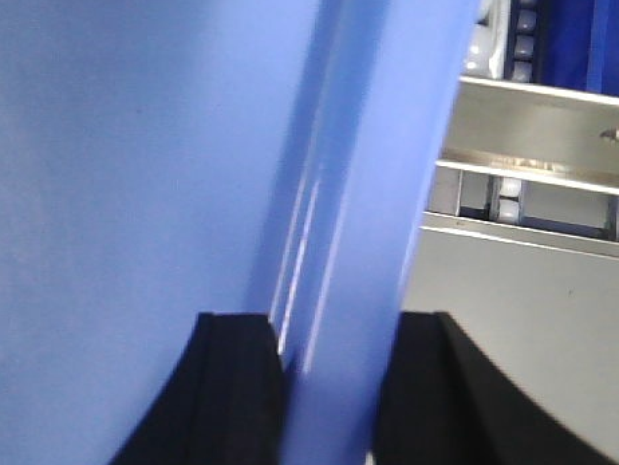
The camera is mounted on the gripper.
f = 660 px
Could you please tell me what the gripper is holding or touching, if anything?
It appears to be holding a large, smooth blue object.
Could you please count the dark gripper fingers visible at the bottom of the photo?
Two fingers
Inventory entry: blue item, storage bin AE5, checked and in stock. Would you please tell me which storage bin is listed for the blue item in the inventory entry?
Bin AE5
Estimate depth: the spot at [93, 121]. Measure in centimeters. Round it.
Depth: 16cm.
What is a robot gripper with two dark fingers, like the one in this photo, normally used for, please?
Gripping and picking up objects
